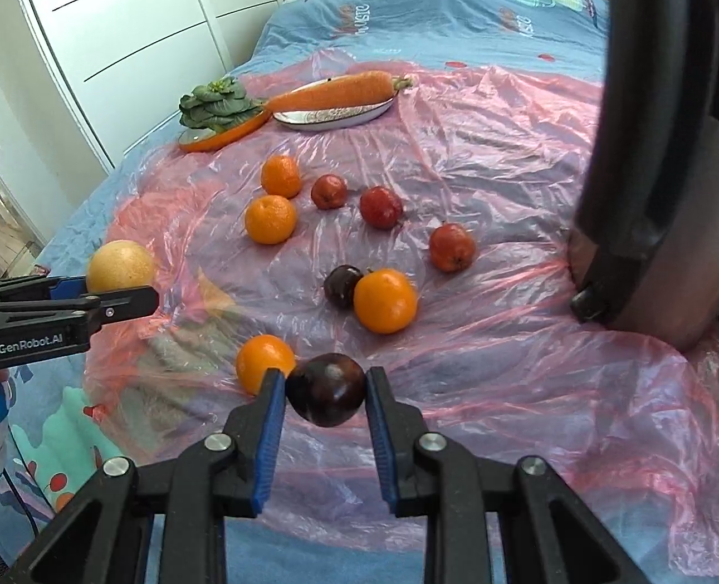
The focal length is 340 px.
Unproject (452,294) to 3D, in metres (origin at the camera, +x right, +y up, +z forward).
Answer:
(0.061, -0.002, 0.219)

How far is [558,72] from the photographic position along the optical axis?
47.2 cm

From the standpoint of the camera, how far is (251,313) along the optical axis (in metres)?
0.241

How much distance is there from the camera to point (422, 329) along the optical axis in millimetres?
207

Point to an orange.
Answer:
(264,361)

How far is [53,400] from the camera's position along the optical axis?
0.218 meters

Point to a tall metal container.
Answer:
[679,227]

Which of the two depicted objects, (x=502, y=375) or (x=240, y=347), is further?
(x=240, y=347)

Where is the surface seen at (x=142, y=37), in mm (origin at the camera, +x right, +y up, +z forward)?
(-712, 885, 748)

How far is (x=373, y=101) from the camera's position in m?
0.417

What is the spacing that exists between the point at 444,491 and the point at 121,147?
1.211 m

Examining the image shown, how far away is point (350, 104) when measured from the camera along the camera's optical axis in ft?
1.387

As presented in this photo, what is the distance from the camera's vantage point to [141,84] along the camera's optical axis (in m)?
0.827

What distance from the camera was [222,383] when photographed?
0.206 metres

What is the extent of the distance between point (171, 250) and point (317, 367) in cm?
25.9

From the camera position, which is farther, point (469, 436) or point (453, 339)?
point (453, 339)

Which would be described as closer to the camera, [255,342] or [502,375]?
[502,375]

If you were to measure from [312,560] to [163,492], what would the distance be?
0.377 ft

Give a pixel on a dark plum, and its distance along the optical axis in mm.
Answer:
(327, 388), 108 mm

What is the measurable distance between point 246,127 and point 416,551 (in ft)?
1.760
